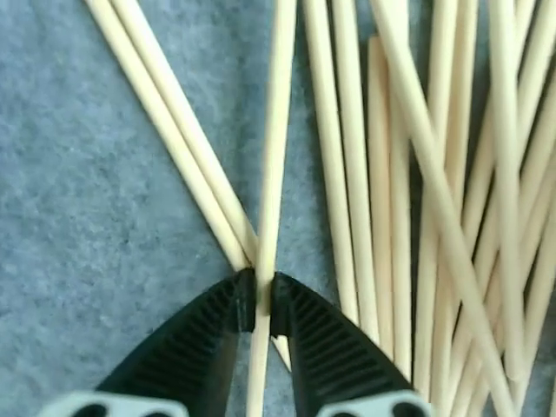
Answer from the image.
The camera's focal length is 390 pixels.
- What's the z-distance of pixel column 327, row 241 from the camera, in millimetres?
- 124mm
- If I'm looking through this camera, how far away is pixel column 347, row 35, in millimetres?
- 103mm
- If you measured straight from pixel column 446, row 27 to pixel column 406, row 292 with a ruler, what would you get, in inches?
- 3.0in
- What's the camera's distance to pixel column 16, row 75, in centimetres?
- 10.5cm
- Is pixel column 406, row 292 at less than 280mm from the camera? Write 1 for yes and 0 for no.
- 1
